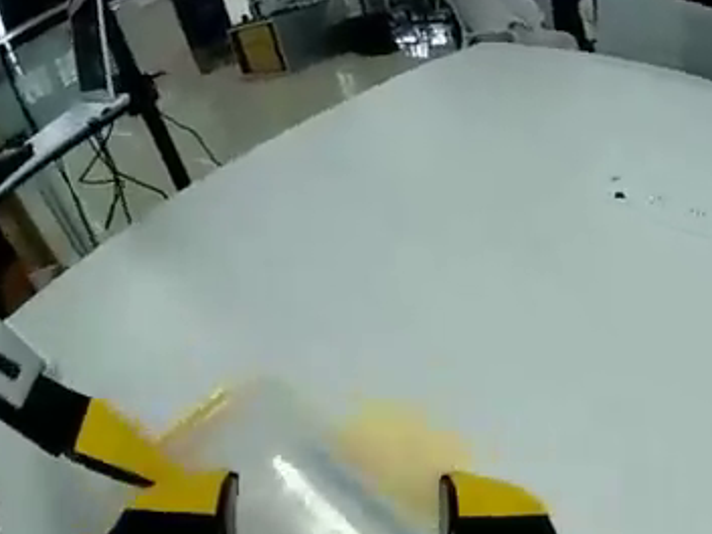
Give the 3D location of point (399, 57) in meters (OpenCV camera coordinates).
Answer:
(0.414, -1.898, 3.515)

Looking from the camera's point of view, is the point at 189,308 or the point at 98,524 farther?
the point at 189,308

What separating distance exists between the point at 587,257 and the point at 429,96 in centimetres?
45.6

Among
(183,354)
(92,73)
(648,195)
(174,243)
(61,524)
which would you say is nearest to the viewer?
(61,524)

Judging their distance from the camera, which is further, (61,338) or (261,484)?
(61,338)

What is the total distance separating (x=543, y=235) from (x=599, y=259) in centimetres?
5.4

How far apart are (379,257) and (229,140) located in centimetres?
261.5

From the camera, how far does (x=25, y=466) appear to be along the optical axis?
234 mm

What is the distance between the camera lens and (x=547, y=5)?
2.79 metres

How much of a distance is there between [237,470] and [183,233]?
315 millimetres

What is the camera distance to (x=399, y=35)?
12.851 feet

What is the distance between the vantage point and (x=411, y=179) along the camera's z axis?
1.452ft

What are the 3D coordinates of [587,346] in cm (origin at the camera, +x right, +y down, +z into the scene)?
(14.7, 5.0, 23.7)

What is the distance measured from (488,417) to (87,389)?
0.998 feet

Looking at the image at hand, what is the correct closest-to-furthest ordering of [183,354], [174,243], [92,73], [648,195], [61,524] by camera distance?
[61,524]
[183,354]
[648,195]
[174,243]
[92,73]

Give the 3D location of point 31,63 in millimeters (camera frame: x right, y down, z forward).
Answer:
(-3928, -2519, 3618)

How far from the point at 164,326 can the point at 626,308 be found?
0.36 m

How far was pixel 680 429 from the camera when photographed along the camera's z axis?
0.17m

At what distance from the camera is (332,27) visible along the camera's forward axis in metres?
4.07

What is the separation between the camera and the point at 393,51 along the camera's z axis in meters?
3.82

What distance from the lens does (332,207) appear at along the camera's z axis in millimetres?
429

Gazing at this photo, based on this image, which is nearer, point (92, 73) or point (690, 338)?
point (690, 338)

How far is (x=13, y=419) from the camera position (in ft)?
0.34
